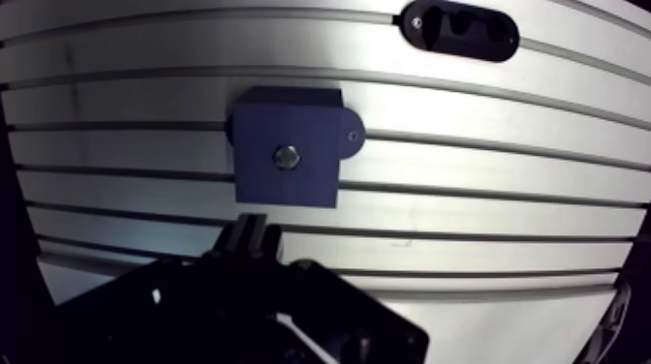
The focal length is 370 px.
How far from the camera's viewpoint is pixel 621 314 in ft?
1.29

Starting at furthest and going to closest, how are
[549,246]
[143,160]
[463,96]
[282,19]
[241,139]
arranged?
[549,246] > [143,160] > [463,96] > [282,19] > [241,139]

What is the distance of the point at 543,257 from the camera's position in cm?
37.2

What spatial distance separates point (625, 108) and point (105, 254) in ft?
2.01

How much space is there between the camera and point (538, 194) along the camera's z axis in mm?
341

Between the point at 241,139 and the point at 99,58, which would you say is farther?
the point at 99,58

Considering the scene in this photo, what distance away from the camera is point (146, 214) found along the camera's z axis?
1.199ft

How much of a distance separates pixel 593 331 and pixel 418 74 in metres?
0.47

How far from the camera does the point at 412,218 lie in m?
0.35

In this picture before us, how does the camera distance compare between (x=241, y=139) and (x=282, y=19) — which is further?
(x=282, y=19)

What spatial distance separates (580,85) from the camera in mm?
283

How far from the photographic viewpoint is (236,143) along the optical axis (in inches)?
9.81

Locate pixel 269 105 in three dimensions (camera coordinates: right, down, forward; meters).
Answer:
(-0.034, -0.057, 0.240)

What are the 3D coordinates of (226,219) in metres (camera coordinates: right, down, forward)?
(-0.094, 0.027, 0.359)

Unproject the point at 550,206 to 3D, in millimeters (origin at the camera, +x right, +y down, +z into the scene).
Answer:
(244, 16, 342)

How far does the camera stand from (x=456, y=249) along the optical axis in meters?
0.37

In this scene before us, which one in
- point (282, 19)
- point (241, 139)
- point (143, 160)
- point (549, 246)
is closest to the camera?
point (241, 139)

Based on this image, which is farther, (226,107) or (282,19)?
(226,107)

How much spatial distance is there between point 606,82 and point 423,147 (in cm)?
21.1

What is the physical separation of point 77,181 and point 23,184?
0.10 metres

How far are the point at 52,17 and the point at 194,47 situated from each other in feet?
0.55

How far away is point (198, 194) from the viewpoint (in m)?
0.35

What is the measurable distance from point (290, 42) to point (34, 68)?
27.6 cm
